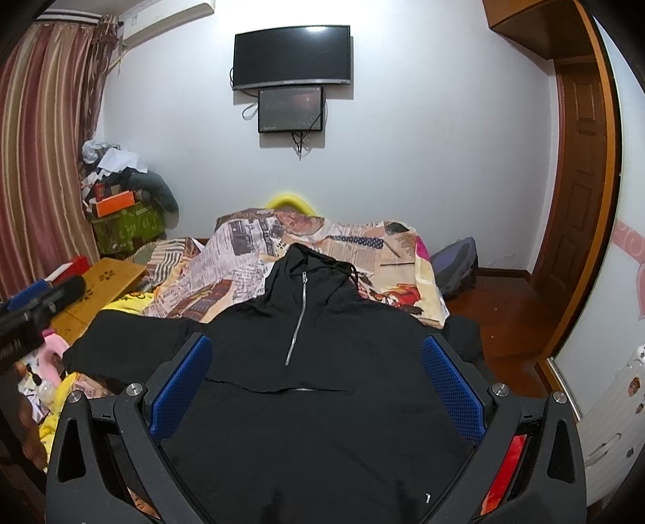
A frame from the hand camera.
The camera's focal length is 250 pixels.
- 3D dist the point at (344, 104) to the point at (481, 221): 1.26 m
- the point at (260, 238) / the point at (336, 384) distance: 0.59 m
- the point at (275, 295) distance from lens: 0.51 m
- 3D distance between the point at (490, 132) and the point at (275, 295): 1.76 m
- lens-to-point at (336, 384) distance: 0.30 m
- the point at (481, 221) vs the point at (260, 238) nearer: the point at (260, 238)
- the point at (490, 132) distance from viewpoint: 1.20 m
